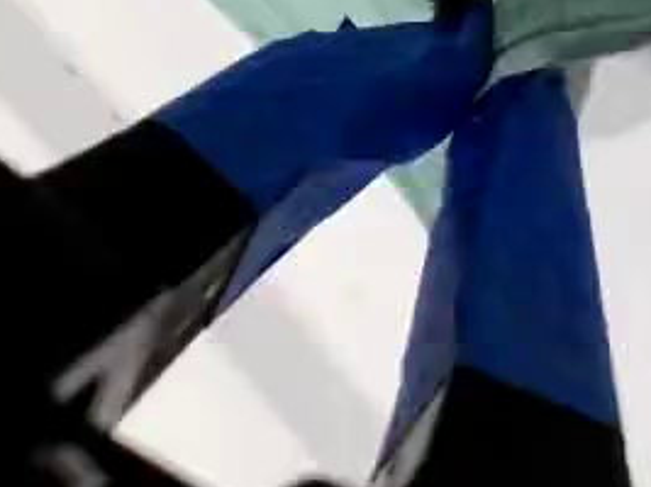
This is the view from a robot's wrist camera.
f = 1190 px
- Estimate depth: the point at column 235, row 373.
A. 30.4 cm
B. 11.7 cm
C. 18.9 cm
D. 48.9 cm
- A
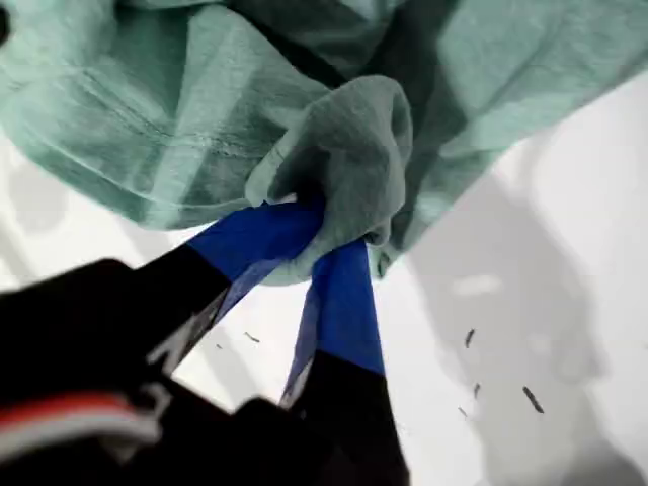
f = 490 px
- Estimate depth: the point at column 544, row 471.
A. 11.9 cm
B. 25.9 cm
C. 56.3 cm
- B
